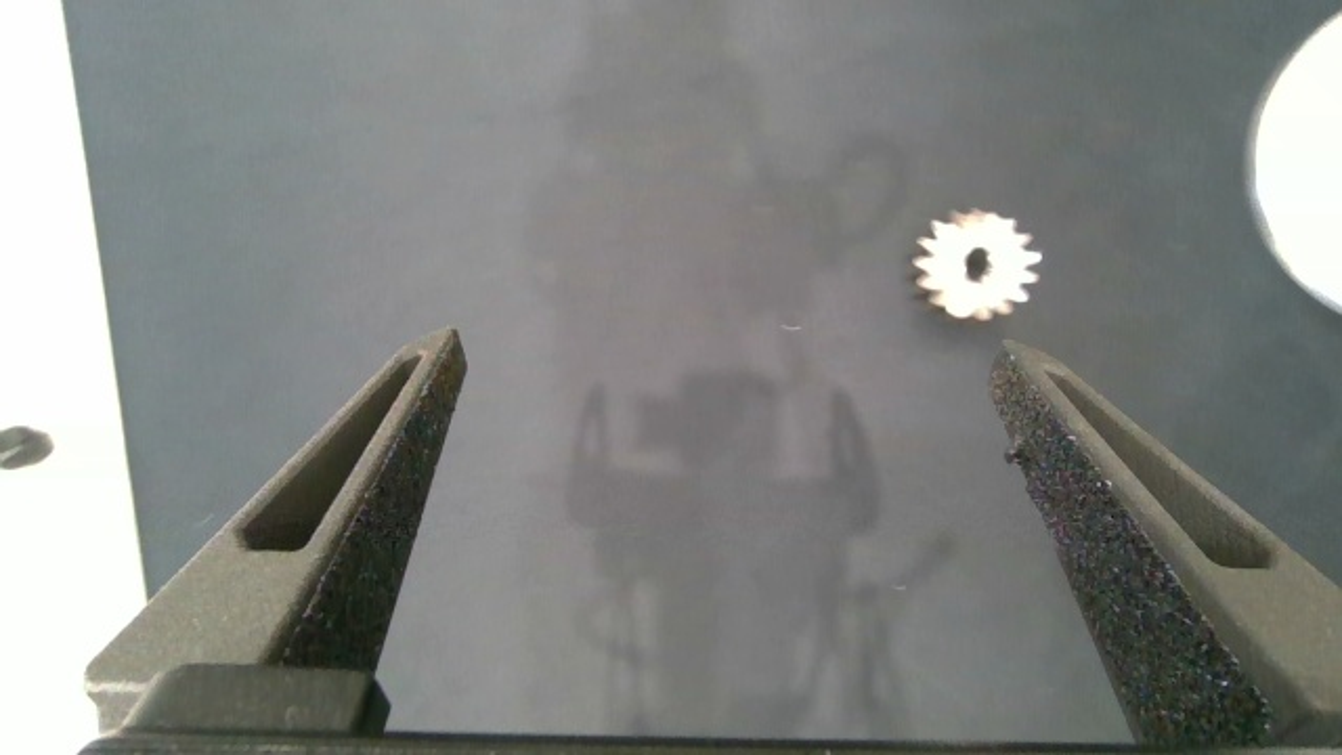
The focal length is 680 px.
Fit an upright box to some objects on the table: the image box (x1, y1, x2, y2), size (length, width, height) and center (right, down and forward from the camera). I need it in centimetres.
- small metal gear: [914, 210, 1042, 321]; [4.4, 4.2, 2.4]; [12.0, -4.4, 27.6] cm

